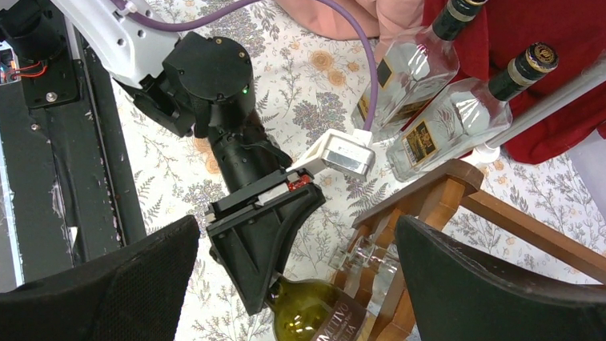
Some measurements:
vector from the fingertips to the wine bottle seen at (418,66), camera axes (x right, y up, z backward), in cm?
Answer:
[13.1, 14.5, -23.2]
